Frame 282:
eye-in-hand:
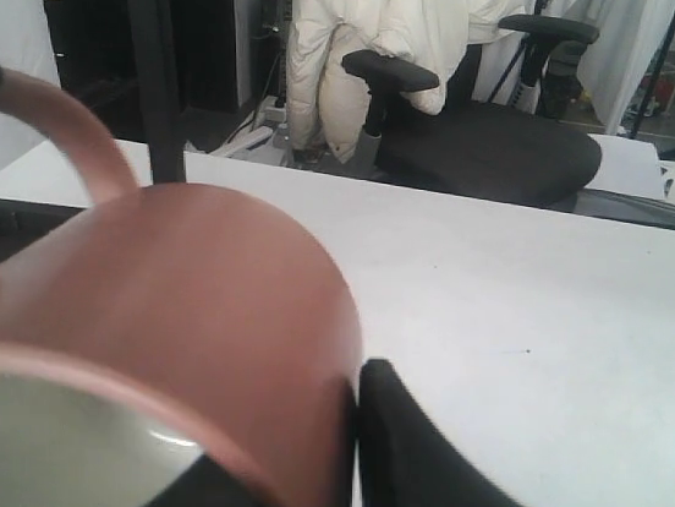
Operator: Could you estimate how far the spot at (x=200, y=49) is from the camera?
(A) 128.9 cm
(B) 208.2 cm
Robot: (B)
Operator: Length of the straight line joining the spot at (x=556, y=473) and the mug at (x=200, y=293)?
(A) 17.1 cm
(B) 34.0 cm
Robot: (B)
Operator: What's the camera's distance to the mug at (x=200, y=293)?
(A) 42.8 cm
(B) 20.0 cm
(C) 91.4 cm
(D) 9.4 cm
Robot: (D)
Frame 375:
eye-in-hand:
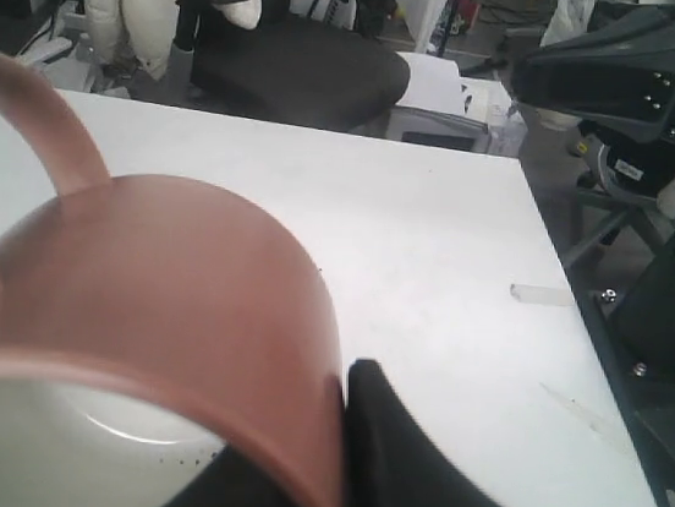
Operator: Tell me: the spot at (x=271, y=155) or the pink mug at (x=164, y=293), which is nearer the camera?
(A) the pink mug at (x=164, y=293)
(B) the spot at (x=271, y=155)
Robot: (A)
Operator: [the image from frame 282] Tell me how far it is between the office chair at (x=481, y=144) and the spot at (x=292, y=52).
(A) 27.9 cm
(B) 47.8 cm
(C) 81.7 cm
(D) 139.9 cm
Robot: (B)
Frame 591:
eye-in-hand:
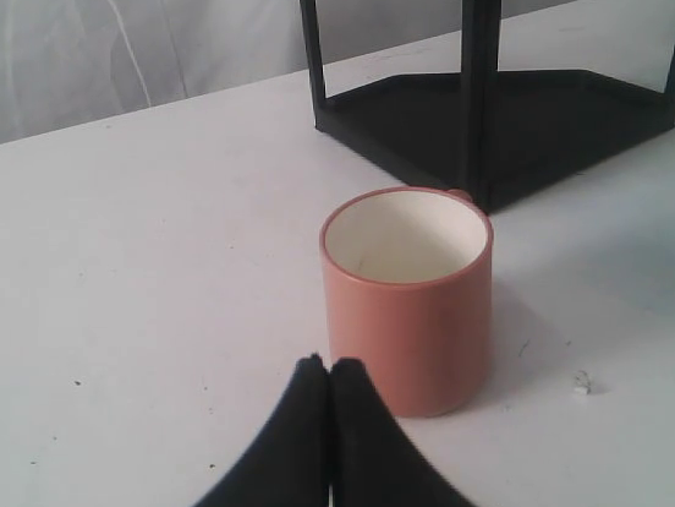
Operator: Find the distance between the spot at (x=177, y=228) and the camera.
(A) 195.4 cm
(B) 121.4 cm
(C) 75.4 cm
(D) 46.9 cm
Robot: (D)
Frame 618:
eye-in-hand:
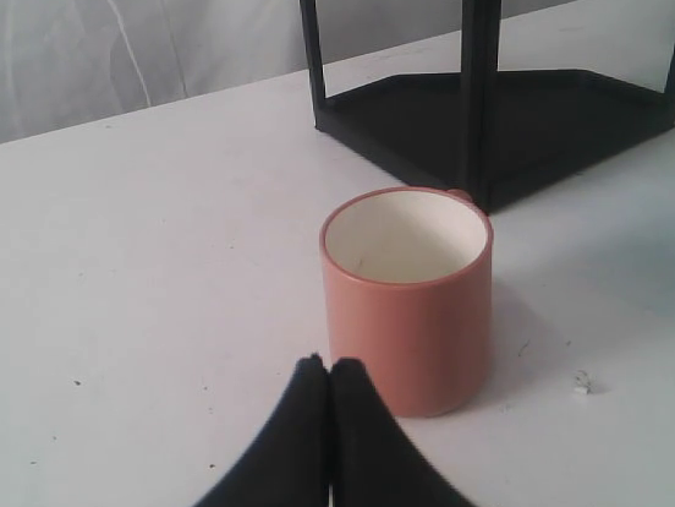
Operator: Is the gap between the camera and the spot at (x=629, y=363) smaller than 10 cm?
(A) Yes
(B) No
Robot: (B)
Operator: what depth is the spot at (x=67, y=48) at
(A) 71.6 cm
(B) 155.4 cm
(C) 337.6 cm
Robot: (A)
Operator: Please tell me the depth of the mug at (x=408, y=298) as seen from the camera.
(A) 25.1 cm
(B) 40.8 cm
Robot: (A)
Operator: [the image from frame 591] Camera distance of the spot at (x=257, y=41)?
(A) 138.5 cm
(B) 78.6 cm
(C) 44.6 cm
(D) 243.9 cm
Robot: (B)
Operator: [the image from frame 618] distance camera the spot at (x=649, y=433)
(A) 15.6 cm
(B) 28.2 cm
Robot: (B)
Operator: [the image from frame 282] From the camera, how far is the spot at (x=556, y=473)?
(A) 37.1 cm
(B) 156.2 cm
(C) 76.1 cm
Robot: (A)
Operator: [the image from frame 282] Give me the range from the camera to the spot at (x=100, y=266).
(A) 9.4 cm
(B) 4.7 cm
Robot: (A)
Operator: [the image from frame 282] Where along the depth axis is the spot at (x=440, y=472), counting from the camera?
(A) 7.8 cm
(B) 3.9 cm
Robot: (A)
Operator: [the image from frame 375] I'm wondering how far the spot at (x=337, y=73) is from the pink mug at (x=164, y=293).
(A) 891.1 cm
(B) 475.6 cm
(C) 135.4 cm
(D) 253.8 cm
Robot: (C)
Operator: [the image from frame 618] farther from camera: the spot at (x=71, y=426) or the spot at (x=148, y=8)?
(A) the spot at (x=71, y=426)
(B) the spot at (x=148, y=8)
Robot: (B)
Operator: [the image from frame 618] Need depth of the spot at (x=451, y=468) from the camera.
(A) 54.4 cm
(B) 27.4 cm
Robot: (B)
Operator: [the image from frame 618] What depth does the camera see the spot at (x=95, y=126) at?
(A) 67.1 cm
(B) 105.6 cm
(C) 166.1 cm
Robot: (A)
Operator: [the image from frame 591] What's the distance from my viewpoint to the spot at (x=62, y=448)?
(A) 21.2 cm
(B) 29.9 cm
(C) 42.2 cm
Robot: (B)
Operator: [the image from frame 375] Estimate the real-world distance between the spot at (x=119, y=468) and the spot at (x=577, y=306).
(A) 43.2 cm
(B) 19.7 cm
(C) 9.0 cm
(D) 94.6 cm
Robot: (A)
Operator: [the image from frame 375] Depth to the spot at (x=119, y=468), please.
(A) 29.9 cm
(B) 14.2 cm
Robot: (B)
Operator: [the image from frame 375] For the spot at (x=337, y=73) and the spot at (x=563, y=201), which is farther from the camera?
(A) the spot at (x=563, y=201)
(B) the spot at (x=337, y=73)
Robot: (A)
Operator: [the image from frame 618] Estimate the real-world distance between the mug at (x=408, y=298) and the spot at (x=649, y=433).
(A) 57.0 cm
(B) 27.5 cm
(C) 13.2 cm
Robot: (C)
